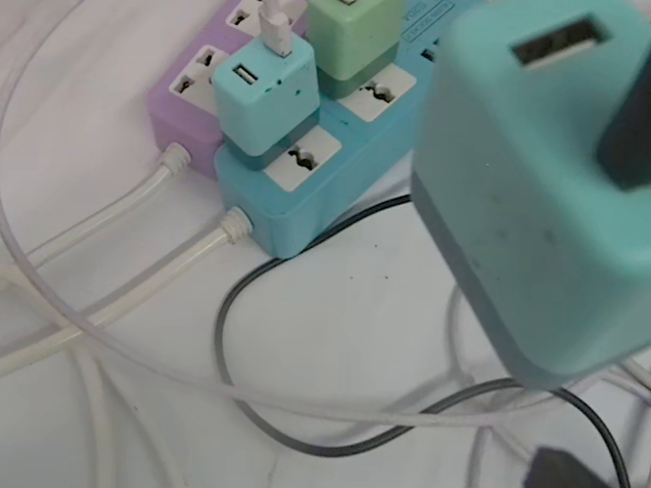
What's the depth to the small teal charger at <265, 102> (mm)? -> Roughly 249 mm
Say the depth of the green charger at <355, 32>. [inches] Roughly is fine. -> Roughly 11 in
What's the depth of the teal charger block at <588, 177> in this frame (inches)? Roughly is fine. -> Roughly 4 in
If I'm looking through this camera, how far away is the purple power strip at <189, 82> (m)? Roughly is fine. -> Roughly 0.31 m
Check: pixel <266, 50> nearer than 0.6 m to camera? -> Yep
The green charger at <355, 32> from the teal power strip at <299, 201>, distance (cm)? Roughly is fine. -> Roughly 7 cm
